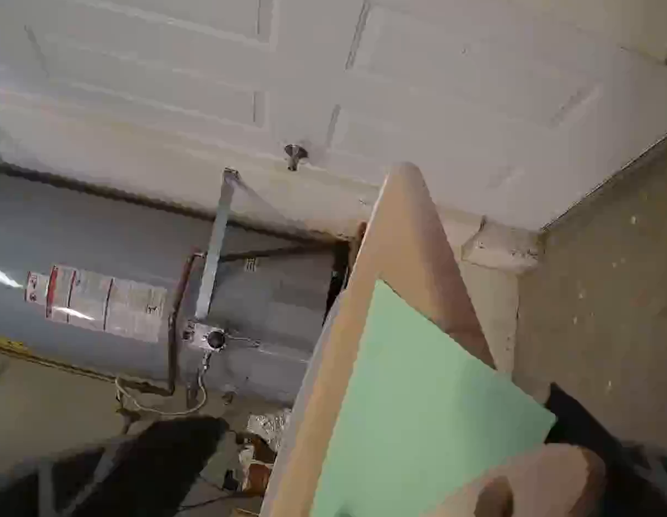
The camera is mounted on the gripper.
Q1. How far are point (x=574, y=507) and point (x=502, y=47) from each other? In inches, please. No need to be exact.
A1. 44

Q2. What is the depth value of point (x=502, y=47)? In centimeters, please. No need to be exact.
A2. 105

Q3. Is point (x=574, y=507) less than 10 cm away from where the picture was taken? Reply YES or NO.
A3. YES

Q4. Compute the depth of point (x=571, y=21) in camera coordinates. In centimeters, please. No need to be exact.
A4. 93

